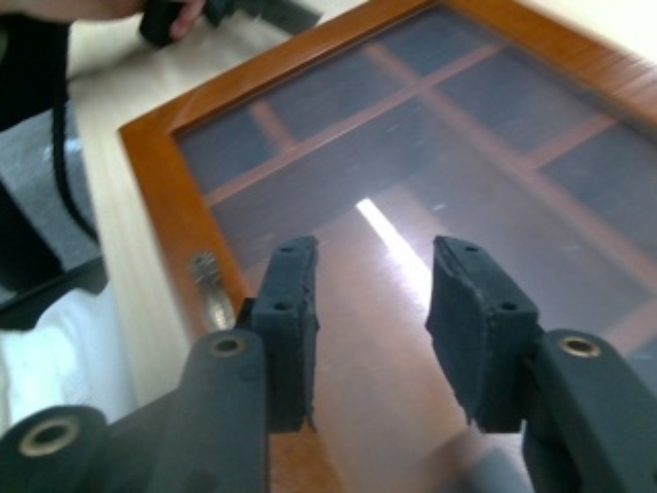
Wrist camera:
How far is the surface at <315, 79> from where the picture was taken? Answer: Judging by eye, the surface at <315, 79> is 22 centimeters from the camera.
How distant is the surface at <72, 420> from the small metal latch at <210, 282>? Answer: The surface at <72, 420> lies at a distance from the small metal latch at <210, 282> of about 10 centimeters.
